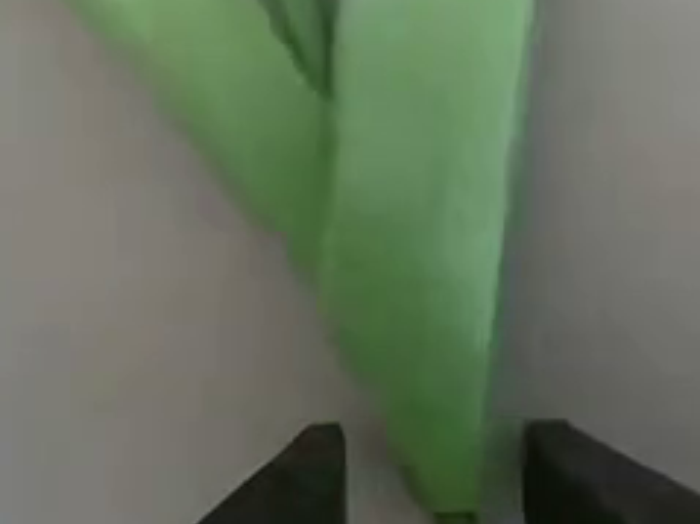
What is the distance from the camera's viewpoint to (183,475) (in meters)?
0.104

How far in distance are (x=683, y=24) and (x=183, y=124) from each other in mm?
45

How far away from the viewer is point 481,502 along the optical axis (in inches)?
3.86

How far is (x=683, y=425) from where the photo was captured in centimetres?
9.5

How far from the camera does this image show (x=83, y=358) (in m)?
0.102

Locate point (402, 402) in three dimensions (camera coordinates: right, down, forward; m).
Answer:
(0.005, 0.014, 0.094)

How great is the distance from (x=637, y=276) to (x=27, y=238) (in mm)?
61

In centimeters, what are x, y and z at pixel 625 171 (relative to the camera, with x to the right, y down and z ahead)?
(2.5, -0.8, 8.7)

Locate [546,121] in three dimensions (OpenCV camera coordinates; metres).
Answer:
(0.018, -0.013, 0.086)

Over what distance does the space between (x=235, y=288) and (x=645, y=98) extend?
0.043 meters

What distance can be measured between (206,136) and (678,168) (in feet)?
0.141

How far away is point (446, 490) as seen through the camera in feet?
0.317

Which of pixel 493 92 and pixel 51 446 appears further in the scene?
pixel 51 446

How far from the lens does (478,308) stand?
0.090 meters

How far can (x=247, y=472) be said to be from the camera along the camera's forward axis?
0.102 metres

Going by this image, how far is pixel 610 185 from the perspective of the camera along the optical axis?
0.087 metres

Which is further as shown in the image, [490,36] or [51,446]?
[51,446]

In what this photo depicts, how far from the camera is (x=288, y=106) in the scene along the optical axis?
0.287 ft

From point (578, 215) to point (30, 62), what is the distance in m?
0.053
